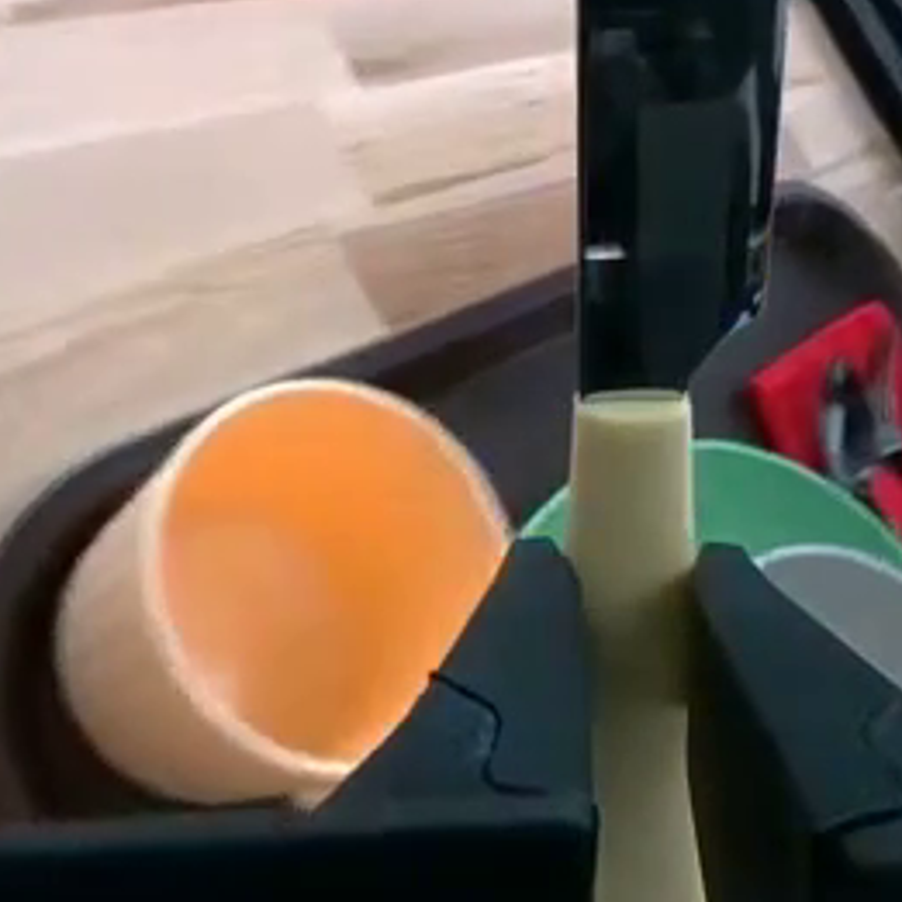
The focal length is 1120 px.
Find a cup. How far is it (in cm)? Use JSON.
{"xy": [278, 589], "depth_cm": 28.5}
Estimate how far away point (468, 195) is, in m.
0.431
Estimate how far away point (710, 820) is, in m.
0.092
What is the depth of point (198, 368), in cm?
34.1
